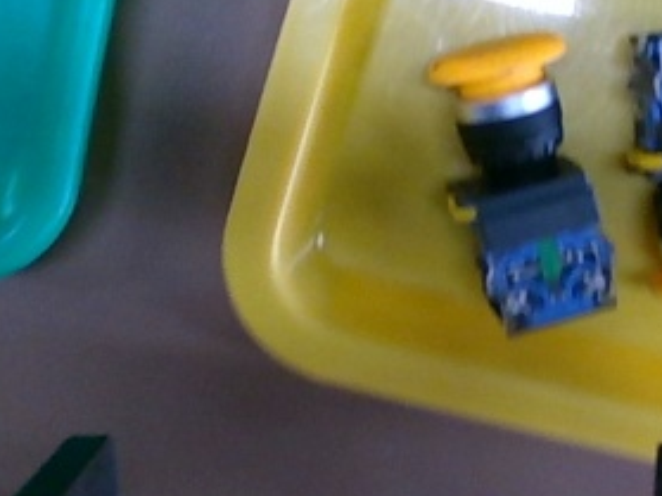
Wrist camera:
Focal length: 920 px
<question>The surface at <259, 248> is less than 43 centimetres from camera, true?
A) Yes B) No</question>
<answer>A)</answer>
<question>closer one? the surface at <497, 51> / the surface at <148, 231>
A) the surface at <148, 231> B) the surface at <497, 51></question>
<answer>B)</answer>
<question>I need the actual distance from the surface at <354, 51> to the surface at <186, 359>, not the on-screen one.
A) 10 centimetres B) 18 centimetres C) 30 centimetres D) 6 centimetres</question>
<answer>A)</answer>
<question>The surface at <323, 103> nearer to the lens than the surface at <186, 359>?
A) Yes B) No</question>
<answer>A)</answer>
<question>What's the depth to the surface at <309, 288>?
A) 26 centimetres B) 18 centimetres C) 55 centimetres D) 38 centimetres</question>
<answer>A)</answer>
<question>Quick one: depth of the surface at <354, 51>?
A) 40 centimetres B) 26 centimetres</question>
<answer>B)</answer>
